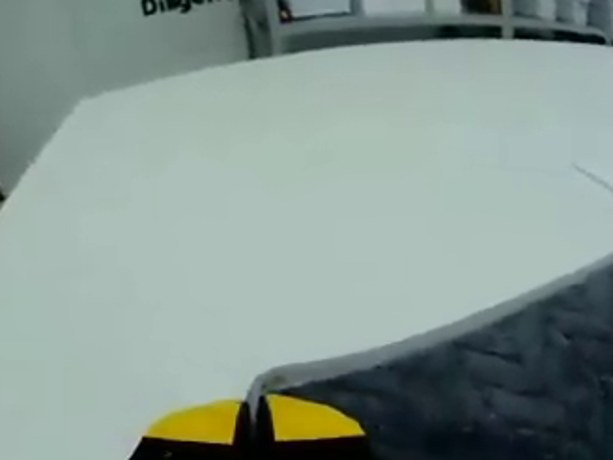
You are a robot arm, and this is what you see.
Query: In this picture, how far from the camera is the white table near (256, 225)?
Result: 22.1 cm
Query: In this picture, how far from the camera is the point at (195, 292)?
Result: 17.8 cm
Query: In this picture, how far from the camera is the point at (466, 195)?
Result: 23.4 cm
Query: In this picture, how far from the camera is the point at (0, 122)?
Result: 207.7 cm
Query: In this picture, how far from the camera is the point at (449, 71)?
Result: 51.4 cm
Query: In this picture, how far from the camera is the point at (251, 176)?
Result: 27.4 cm
